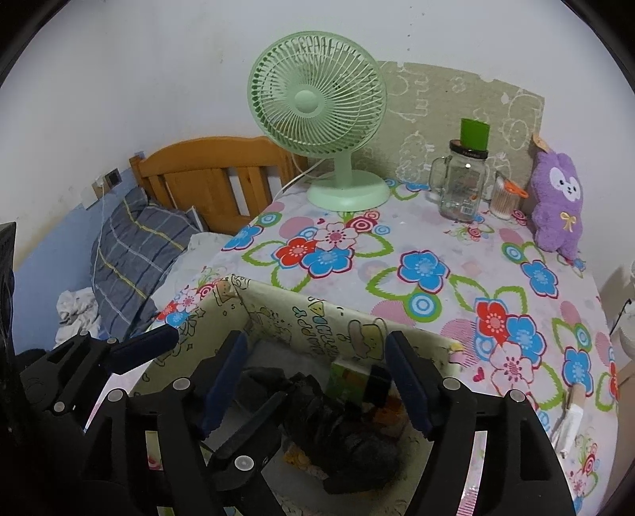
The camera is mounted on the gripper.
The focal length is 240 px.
[request] What's the depth to pixel <524, 228>?
a: 7 inches
b: 14 inches
c: 20 inches
d: 10 inches
[reply] b: 14 inches
[request] Please tell me the depth of pixel <319, 191> as seen from the camera.
a: 39 inches
b: 18 inches
[reply] b: 18 inches
[request] For this image, determine the depth of pixel <136, 173>.
a: 94 inches
b: 22 inches
c: 58 inches
d: 35 inches
[reply] d: 35 inches
[request] depth of pixel <411, 86>
a: 4 inches
b: 8 inches
c: 14 inches
[reply] c: 14 inches
[request] depth of pixel <363, 201>
a: 12 inches
b: 17 inches
c: 25 inches
d: 37 inches
[reply] b: 17 inches
